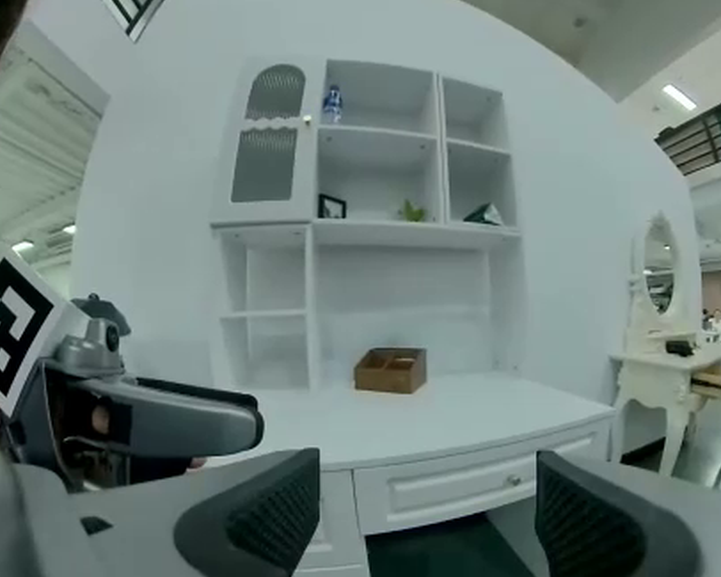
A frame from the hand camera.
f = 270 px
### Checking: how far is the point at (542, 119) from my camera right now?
That's 110.1 centimetres.

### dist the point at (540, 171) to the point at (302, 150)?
Best guess: 107.3 centimetres.

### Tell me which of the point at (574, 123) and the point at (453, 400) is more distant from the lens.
I'd go with the point at (574, 123).

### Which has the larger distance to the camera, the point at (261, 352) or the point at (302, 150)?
The point at (261, 352), by depth.

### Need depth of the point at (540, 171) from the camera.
Depth: 107.0 centimetres.

